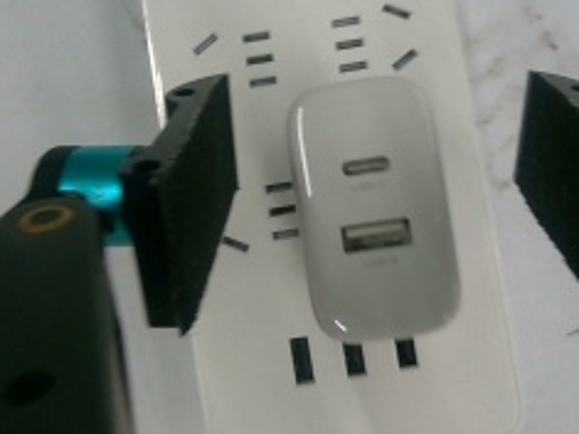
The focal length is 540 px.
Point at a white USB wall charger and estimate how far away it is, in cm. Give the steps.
Location: (363, 129)
Opposite edges: (356, 80), (391, 336)
Size in the image = √((391 − 356)² + (336 − 80)²) = 258 px
Actual size ≈ 6.4 cm
Distance = focal length × actual size ÷ size in the image = 540 × 6.4 ÷ 258 = 13.4 cm
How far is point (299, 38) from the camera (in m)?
0.140
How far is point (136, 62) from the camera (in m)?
0.176
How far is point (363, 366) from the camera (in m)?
0.137
